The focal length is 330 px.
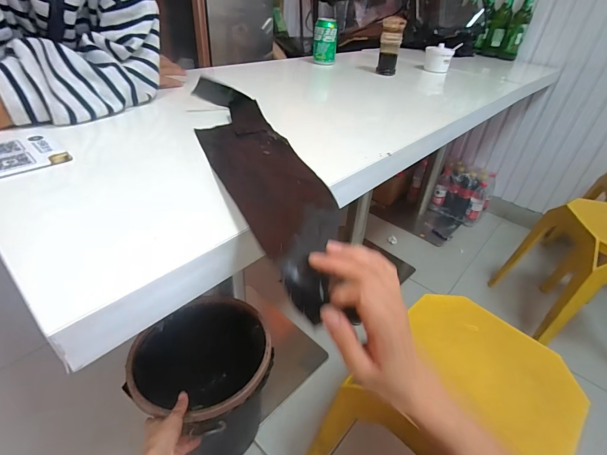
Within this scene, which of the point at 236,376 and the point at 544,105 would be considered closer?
the point at 236,376

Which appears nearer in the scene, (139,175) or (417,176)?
(139,175)

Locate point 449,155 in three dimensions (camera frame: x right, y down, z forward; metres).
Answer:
(0.840, -0.416, 1.835)

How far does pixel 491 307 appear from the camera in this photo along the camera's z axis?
1.27 meters

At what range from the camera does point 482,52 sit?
1548mm

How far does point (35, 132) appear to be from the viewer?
0.48 meters

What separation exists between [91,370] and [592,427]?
1.52 m

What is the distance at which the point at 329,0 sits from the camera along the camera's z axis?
1.69 m

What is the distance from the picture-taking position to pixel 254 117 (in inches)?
21.44

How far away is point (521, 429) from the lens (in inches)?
18.62

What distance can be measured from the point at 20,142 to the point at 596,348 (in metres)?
1.62

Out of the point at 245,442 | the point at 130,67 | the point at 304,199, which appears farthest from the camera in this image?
the point at 245,442

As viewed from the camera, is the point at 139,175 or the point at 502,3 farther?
the point at 502,3

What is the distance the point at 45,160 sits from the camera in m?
0.40

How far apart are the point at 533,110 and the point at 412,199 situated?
70.1 centimetres

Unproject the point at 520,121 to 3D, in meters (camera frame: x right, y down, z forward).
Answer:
(1.090, -0.535, 1.591)

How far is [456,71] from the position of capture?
1563 mm

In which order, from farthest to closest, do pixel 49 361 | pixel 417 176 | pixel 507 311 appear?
pixel 417 176, pixel 507 311, pixel 49 361

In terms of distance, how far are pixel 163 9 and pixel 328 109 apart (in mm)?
1330

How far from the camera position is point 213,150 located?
44.3 cm

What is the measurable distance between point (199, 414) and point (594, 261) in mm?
1016

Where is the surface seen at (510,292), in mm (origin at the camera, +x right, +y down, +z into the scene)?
(825, 257, 1279)

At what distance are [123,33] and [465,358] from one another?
78.5cm
